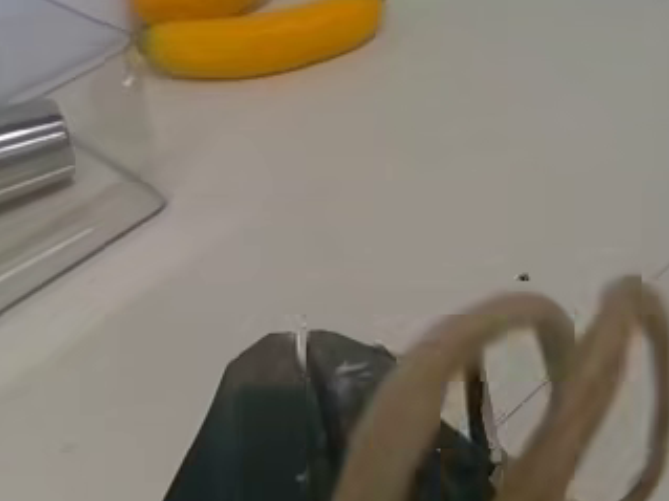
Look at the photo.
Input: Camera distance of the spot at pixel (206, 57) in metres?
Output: Approximately 0.53 m
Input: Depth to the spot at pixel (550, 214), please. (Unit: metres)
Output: Approximately 0.42 m
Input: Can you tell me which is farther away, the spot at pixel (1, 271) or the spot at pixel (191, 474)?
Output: The spot at pixel (1, 271)
